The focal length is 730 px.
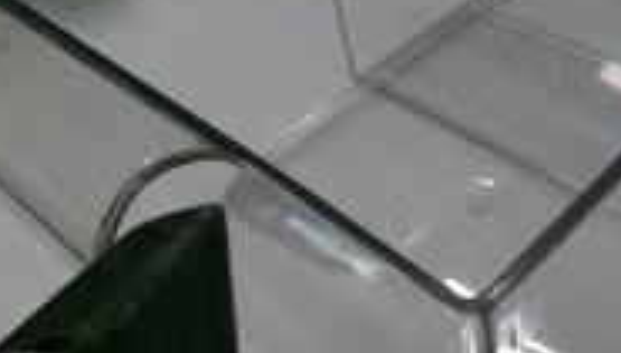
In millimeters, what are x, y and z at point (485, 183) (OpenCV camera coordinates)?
(53, 2, 215)

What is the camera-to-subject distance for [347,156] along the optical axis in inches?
9.32

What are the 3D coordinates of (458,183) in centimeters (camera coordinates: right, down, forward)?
(4.5, 0.2, 21.7)

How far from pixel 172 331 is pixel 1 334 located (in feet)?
0.498

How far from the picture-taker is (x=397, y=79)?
25.7cm

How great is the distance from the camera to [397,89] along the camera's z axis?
0.253 metres

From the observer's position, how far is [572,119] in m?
0.226

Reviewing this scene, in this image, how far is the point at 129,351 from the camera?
0.242 feet

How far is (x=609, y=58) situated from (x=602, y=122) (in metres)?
0.034

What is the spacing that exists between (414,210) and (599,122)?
0.067 m

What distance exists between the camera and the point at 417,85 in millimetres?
252

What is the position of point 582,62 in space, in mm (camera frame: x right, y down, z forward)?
(95, -40, 245)

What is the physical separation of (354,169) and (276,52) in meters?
0.075

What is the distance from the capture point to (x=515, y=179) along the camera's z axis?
0.701 ft

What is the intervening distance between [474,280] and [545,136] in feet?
0.198

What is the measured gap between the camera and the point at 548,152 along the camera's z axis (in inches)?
8.58

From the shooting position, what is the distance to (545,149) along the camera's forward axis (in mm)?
219
